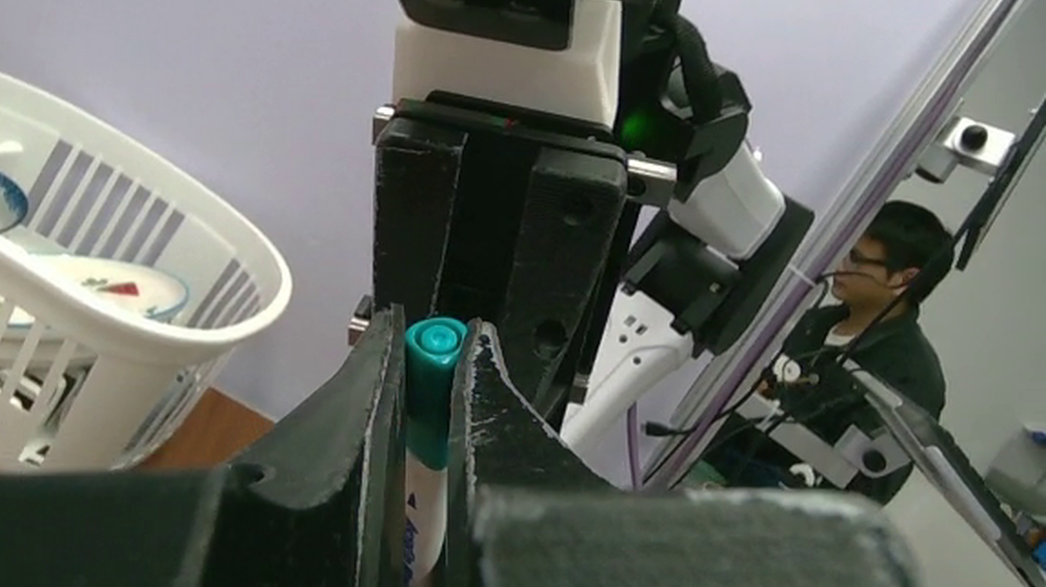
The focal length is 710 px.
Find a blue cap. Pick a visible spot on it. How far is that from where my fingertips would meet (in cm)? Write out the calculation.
Where the fingertips would meet: at (436, 338), depth ≈ 14.8 cm
Blue cap: at (433, 340), depth ≈ 13.2 cm
Forward = object depth - fingertip depth = 13.2 - 14.8 = -1.6 cm
Right of the fingertips ≈ 0.0 cm
Down from the fingertips ≈ -0.2 cm
Distance = √(forward² + right² + down²) = √((-1.6)² + 0.0² + (-0.2)²) = 1.6 cm
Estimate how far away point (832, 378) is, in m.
0.809
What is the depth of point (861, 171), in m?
0.738
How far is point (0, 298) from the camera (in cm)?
46.0
